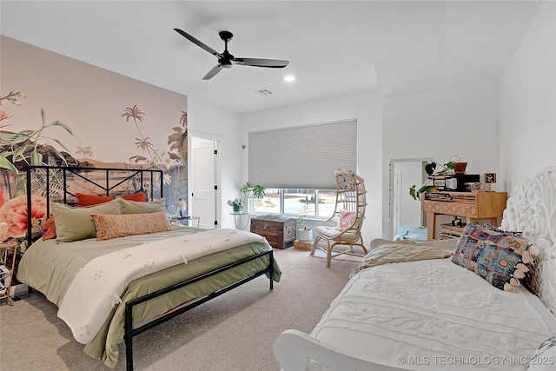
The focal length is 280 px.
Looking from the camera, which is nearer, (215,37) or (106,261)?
(106,261)

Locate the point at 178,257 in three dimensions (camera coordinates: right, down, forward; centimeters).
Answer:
(-77, 56, 212)

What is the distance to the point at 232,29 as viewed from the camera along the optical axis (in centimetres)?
271

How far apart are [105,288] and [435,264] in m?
2.24

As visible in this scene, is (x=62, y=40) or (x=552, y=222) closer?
(x=552, y=222)

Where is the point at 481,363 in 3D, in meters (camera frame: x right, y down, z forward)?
(0.68, 0.59, 0.92)

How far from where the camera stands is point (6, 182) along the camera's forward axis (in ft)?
9.43

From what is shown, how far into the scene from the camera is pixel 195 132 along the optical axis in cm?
502

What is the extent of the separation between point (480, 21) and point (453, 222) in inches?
80.8

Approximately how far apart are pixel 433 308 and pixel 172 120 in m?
4.45

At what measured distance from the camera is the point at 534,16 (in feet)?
6.95

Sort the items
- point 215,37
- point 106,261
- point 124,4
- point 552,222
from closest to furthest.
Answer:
point 552,222 < point 106,261 < point 124,4 < point 215,37

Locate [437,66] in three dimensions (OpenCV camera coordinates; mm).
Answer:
(1927, -1439, 3334)

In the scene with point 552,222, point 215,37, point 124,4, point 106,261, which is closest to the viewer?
point 552,222

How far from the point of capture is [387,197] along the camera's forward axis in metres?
4.20

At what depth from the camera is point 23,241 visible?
300 cm

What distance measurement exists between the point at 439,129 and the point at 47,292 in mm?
4604

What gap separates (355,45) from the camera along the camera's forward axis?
3012mm

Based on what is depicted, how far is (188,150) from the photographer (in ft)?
15.9

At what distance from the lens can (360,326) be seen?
44.8 inches

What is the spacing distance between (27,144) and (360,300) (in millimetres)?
3692

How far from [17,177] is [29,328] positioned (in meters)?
1.64

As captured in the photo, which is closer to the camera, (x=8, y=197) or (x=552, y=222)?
(x=552, y=222)
